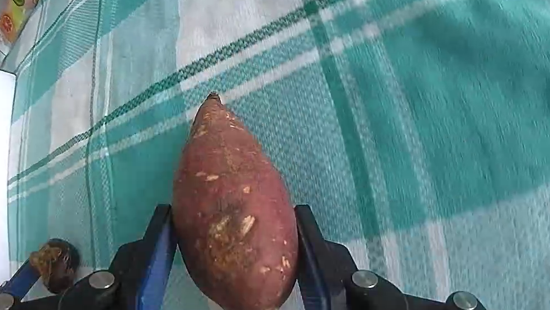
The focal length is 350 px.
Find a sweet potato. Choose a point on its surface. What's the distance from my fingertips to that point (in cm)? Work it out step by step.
Where the fingertips would meet: at (234, 221), depth ≈ 12.9 cm
Sweet potato: at (233, 214), depth ≈ 9.1 cm
Ahead = object depth - fingertip depth = 9.1 - 12.9 = -3.8 cm
Right of the fingertips ≈ -0.1 cm
Down from the fingertips ≈ -1.3 cm
Straight-line distance = √(ahead² + right² + down²) = √((-3.8)² + (-0.1)² + (-1.3)²) = 4.0 cm
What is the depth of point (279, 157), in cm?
12.4
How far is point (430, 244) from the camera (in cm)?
8.4
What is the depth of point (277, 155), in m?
0.124
